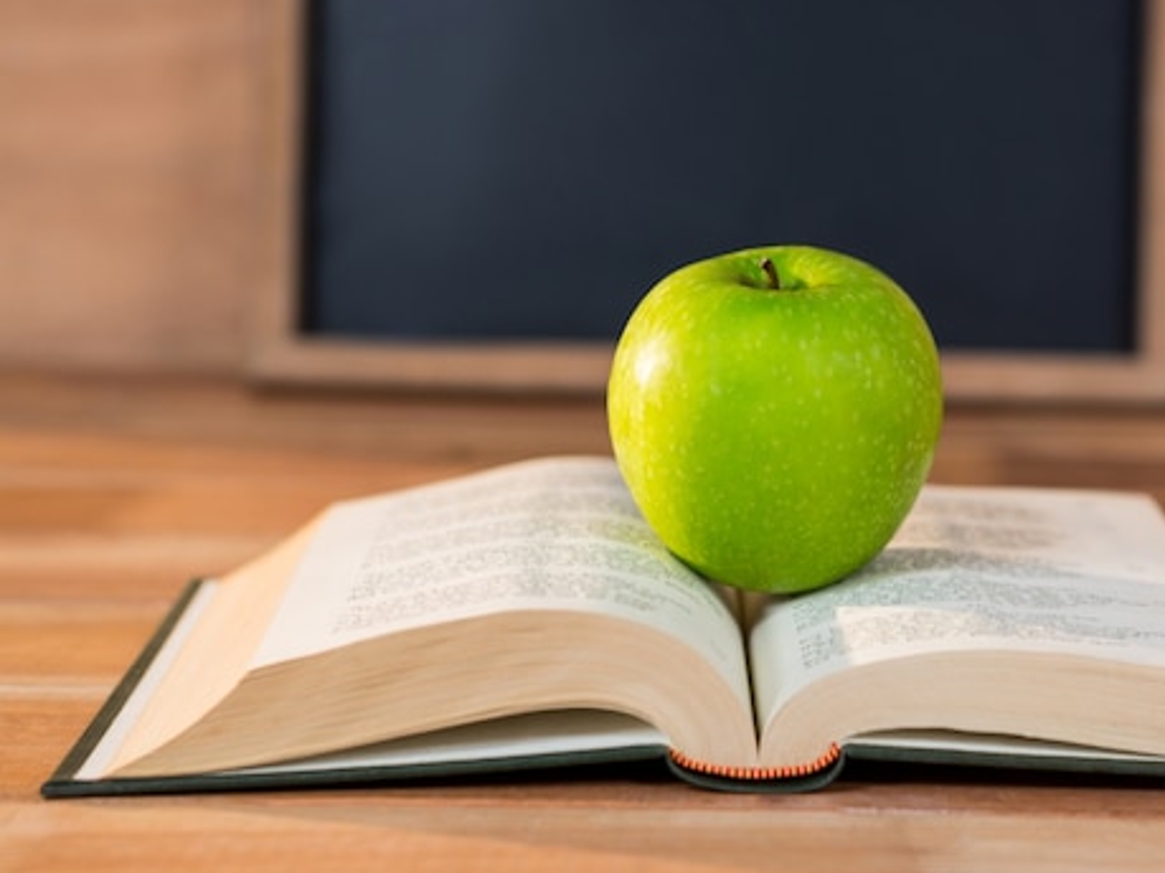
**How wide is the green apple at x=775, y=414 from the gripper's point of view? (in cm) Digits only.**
7.6

